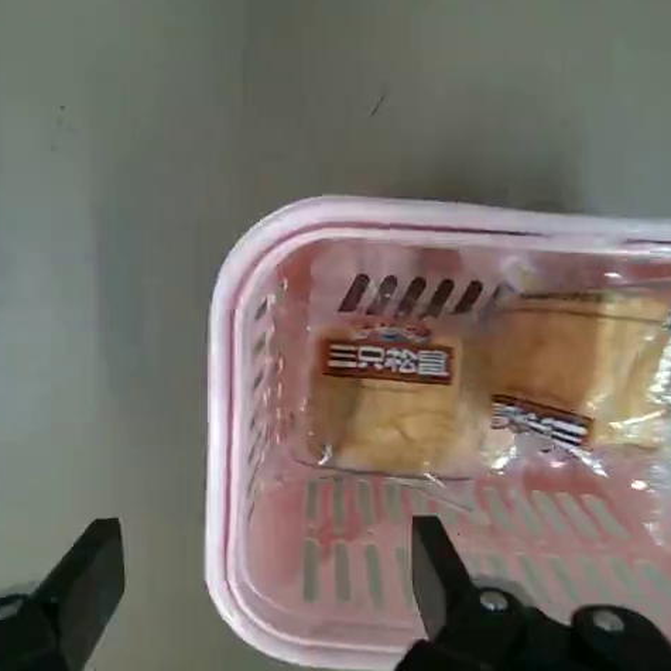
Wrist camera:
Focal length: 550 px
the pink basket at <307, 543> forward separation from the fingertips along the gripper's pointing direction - 13.9 centimeters
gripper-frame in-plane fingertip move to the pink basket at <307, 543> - right by 1.1 centimeters, down by 7.8 centimeters
